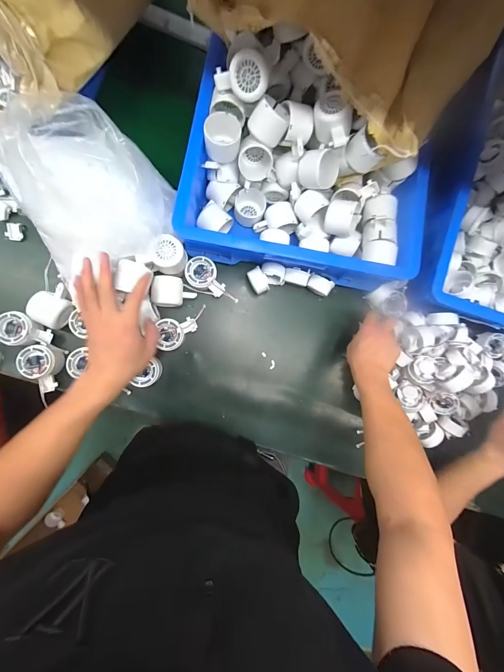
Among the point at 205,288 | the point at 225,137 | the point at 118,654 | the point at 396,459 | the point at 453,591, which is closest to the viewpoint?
the point at 118,654

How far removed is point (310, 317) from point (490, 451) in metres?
0.415

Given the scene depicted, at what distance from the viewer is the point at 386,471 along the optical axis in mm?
377

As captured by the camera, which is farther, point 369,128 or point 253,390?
point 253,390

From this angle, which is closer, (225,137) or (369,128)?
(369,128)

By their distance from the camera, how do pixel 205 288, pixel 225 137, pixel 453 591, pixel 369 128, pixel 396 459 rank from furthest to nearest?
1. pixel 205 288
2. pixel 225 137
3. pixel 369 128
4. pixel 396 459
5. pixel 453 591

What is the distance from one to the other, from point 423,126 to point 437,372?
407 millimetres

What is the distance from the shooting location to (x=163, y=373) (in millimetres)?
565

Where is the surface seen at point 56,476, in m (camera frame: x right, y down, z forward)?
(-0.245, 0.176, 0.360)

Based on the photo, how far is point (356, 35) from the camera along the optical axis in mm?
384

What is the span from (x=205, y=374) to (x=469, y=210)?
616mm

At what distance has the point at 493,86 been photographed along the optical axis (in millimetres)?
540

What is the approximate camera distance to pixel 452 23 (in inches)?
14.69

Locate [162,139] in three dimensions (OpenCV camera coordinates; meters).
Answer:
(-0.201, -0.443, 0.648)

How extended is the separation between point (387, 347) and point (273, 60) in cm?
48.6

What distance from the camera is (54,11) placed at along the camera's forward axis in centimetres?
40.1

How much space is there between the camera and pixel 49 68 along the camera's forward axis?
421 mm

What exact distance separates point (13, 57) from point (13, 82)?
60 millimetres

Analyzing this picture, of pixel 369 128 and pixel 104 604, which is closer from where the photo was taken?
pixel 104 604

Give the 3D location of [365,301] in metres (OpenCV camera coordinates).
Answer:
(0.245, -0.074, 0.621)

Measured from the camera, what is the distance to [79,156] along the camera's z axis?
1.367 feet

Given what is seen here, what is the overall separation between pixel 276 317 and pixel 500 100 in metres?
0.576

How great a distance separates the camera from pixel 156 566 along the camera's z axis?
0.710 feet
